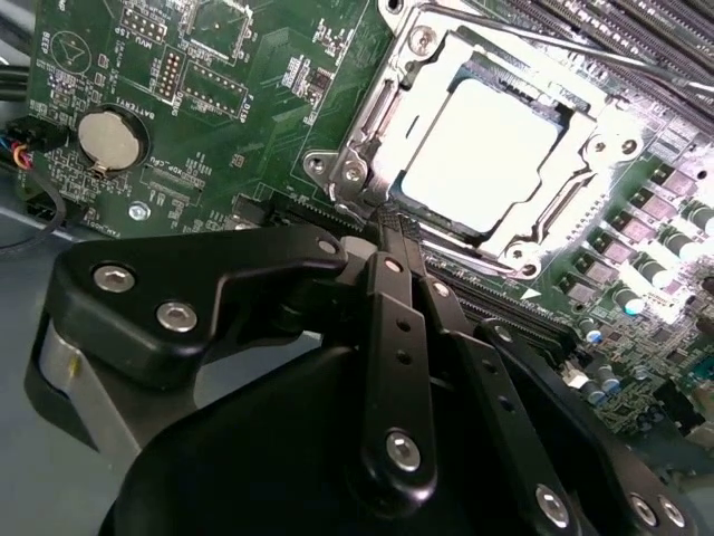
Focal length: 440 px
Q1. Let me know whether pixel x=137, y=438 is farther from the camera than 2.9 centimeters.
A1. Yep.

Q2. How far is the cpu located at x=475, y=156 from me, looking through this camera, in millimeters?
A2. 147 millimeters.

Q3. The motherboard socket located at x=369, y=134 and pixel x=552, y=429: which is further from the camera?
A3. The motherboard socket located at x=369, y=134.

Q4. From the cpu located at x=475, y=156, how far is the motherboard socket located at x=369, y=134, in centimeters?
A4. 3.6 centimeters.

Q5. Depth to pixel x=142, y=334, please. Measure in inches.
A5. 2.6 inches.

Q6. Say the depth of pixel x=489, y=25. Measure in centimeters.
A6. 13.2 centimeters.

